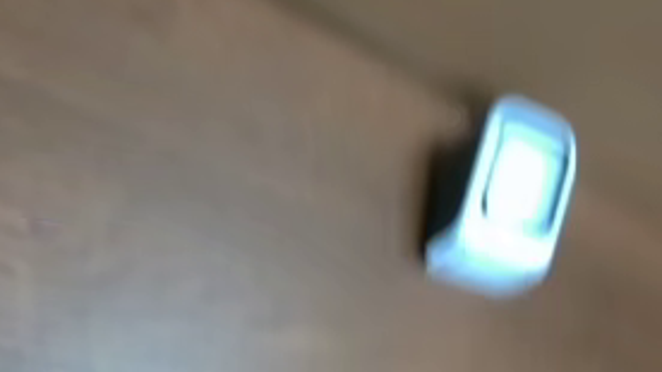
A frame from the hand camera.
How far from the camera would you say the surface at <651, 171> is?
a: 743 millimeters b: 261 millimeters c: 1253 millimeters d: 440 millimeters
a
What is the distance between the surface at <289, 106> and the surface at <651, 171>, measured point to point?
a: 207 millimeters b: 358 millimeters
b
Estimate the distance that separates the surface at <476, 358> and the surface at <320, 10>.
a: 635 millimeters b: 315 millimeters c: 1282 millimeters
b
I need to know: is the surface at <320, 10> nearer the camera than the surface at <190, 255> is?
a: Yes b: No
b
